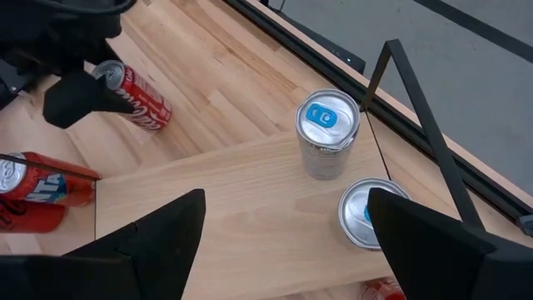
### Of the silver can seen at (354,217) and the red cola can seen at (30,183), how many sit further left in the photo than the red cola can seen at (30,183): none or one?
None.

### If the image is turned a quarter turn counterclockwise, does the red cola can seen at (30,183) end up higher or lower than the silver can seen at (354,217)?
Lower.

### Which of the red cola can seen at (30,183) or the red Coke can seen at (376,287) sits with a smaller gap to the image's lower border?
The red Coke can.

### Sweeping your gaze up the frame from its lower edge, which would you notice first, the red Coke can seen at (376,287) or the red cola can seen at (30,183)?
The red Coke can.

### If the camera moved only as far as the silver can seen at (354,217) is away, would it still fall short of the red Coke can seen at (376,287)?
Yes.

